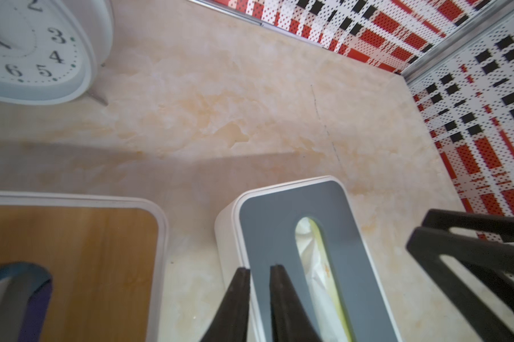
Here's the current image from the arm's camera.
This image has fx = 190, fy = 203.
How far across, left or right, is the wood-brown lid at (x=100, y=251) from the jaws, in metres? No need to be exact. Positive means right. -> -0.08
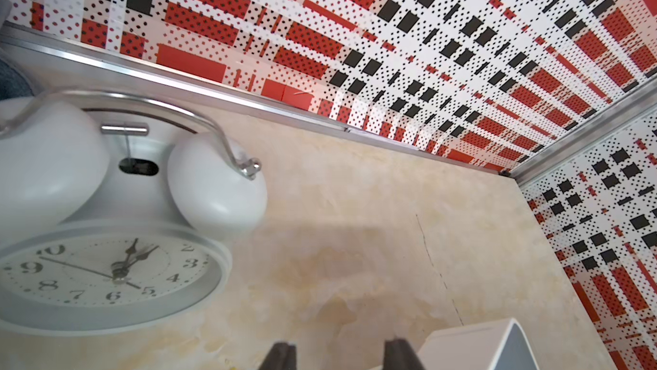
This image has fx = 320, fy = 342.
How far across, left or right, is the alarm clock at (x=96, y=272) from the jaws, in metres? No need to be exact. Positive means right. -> -0.11
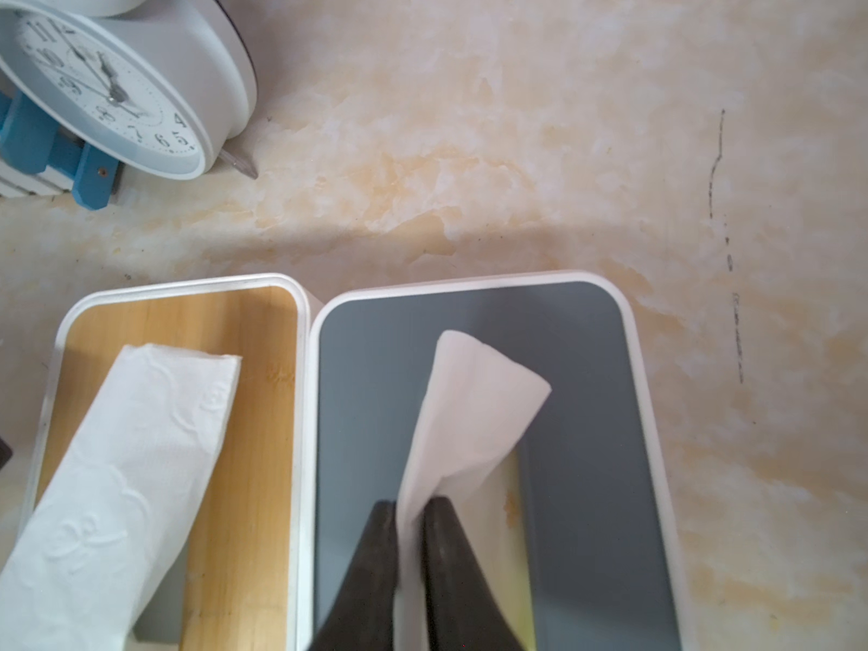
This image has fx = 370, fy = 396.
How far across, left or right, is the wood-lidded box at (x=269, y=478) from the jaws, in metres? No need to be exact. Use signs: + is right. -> -0.05
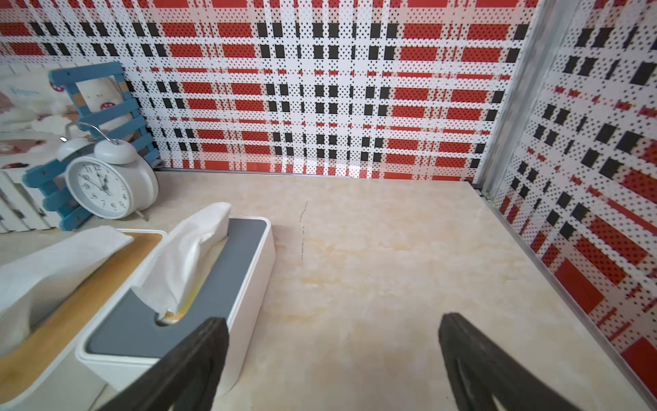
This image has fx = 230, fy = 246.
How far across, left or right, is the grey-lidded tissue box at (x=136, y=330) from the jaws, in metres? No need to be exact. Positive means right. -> -0.17
